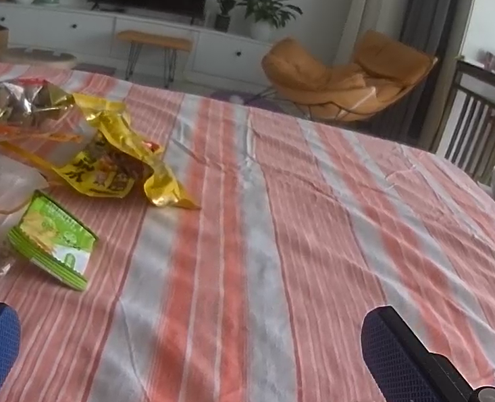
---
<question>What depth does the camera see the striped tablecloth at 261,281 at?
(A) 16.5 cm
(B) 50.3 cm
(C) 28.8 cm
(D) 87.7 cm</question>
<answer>(C)</answer>
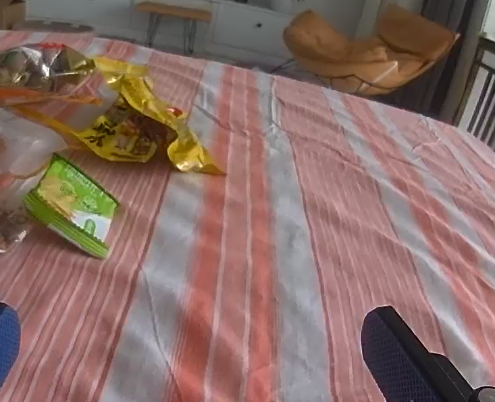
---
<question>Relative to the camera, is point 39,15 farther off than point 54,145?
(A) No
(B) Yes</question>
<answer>(B)</answer>
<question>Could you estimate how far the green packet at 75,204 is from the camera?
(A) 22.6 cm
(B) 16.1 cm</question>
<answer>(A)</answer>
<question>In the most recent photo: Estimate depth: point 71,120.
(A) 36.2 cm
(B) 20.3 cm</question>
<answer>(A)</answer>
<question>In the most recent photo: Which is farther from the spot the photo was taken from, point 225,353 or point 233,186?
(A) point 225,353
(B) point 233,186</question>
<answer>(B)</answer>
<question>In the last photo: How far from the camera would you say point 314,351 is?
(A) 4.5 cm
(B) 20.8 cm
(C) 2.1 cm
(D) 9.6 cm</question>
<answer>(B)</answer>
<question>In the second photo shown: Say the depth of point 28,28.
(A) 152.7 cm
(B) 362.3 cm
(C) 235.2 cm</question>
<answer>(C)</answer>
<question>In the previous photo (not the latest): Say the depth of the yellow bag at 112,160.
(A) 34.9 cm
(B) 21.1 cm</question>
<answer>(A)</answer>
